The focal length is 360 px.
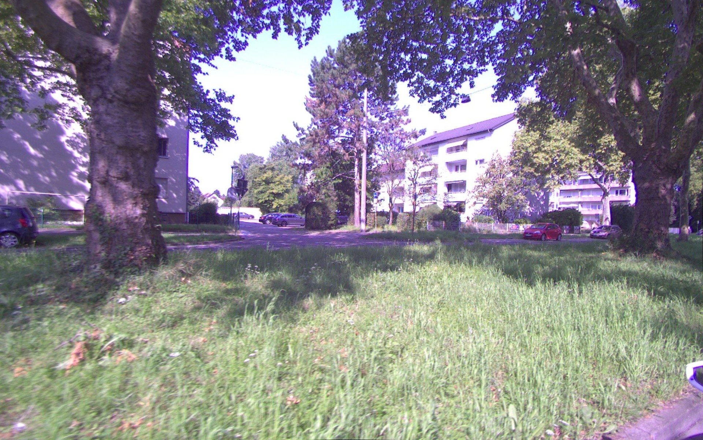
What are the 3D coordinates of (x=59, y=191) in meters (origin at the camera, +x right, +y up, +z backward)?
(-17.42, 1.73, -21.29)

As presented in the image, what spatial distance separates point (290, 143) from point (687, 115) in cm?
2660

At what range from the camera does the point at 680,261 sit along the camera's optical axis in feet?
30.7

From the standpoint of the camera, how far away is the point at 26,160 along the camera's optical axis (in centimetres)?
2227

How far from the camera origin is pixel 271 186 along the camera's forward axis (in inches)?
2881

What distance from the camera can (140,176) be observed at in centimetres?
457

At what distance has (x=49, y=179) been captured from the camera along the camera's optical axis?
2285 centimetres

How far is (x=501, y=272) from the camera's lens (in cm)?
605

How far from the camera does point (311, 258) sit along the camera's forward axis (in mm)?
7905

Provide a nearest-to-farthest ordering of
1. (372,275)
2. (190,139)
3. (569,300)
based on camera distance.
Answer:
(569,300)
(372,275)
(190,139)

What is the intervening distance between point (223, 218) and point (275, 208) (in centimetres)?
4527

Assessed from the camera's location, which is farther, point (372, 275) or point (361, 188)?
point (361, 188)

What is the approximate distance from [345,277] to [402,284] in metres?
1.02

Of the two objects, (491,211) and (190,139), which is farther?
(491,211)

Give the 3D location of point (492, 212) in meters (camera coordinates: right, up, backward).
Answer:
(17.69, 1.19, -46.19)

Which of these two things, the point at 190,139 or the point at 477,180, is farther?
the point at 477,180

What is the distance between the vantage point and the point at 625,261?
9.27 metres

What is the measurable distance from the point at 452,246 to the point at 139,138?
30.9ft

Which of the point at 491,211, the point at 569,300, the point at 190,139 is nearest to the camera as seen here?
the point at 569,300

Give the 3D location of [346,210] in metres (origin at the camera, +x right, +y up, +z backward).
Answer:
(-0.80, 1.18, -35.89)

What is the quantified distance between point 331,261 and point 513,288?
3.49 m

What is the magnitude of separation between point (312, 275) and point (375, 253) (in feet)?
10.9

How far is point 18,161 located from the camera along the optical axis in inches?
870
